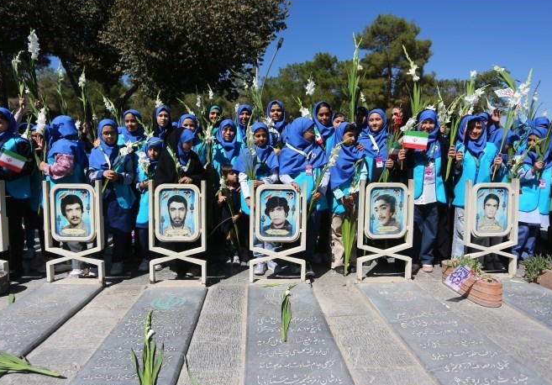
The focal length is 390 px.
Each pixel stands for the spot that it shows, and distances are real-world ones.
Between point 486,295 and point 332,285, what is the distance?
151 centimetres

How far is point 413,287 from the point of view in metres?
4.15

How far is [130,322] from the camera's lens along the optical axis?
3.26 m

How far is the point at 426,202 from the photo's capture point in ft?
15.1

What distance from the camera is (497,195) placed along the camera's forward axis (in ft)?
14.6

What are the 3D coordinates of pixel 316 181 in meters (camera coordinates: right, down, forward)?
(0.46, -0.13, 4.46)

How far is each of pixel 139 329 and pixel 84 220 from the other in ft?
5.63

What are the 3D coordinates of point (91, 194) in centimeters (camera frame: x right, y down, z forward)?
(-200, 2, 422)

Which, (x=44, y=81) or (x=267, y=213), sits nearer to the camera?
(x=267, y=213)

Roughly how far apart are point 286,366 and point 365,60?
23126 millimetres

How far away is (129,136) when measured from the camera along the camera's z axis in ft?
15.9

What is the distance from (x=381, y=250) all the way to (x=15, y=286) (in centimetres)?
404

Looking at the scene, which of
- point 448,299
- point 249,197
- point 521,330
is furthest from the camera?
point 249,197

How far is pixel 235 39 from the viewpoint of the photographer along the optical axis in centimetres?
1219

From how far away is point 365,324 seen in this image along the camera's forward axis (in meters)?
3.35

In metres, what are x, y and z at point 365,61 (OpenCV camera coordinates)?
(5.20, -7.64, 23.02)

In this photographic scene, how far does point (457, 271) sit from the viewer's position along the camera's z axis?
3.97 meters

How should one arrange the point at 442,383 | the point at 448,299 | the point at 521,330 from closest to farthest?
the point at 442,383 → the point at 521,330 → the point at 448,299

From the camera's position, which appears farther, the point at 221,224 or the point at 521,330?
the point at 221,224

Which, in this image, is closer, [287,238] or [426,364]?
[426,364]

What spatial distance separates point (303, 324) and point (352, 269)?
176cm

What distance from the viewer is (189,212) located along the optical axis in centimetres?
430

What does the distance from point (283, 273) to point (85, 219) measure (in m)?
2.32
